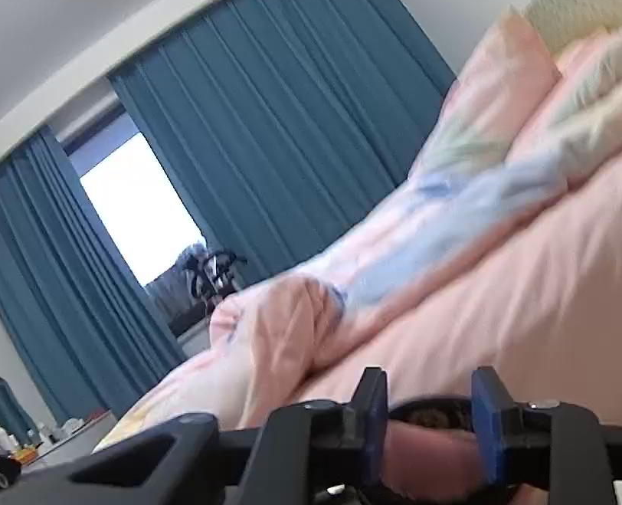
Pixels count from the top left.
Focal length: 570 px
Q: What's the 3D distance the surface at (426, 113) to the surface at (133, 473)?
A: 10.8 ft
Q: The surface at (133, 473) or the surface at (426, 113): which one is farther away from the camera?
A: the surface at (426, 113)
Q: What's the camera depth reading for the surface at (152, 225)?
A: 10.8 ft
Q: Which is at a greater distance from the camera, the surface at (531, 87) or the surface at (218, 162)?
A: the surface at (218, 162)
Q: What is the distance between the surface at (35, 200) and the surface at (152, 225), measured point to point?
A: 2.6 ft
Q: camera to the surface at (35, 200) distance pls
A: 10.6 ft
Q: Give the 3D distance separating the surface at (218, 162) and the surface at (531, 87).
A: 7.9 ft
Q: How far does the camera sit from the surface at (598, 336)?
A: 1.3 ft
